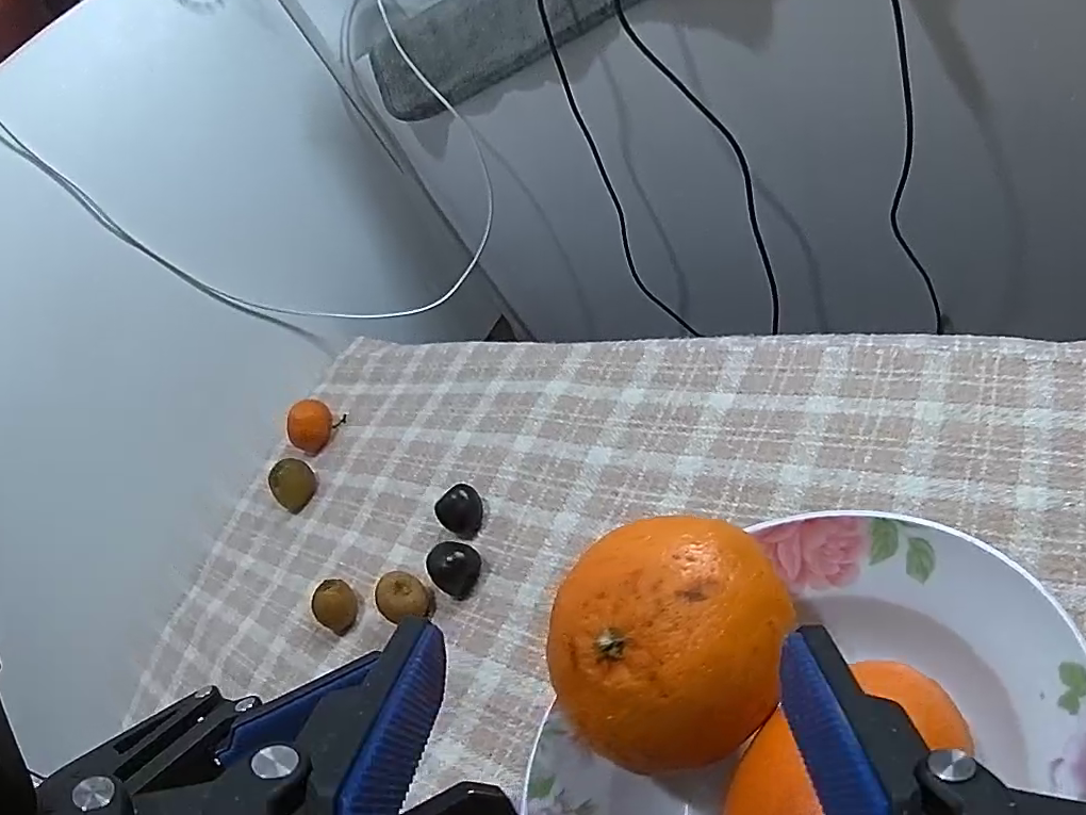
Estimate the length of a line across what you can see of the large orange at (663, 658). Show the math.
Physical span ≈ 7.1 cm
Opposite edges: (639, 771), (694, 517)
Apparent span = √((694 - 639)² + (771 - 517)²) = 260 px
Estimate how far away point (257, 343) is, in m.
0.48
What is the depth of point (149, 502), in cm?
40.7
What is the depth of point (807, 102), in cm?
37.1
